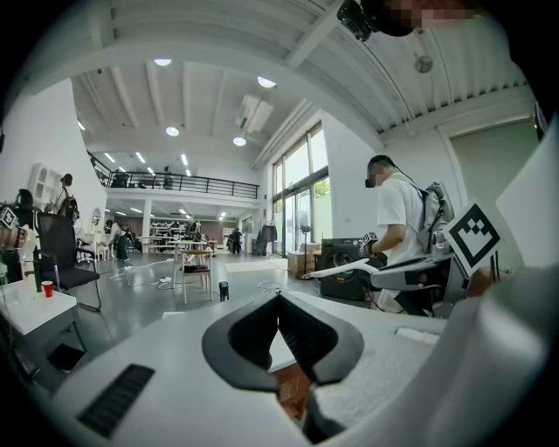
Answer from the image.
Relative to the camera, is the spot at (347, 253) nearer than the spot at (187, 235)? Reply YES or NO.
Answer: YES.
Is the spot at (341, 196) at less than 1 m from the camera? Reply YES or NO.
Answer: NO.
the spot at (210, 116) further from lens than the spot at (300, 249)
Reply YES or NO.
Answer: YES.
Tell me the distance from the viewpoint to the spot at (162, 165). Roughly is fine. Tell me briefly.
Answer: Close to 5.1 m.
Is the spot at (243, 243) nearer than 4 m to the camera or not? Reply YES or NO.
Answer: NO.
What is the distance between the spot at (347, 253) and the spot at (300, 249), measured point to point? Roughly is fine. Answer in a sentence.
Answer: I get 1.7 m.
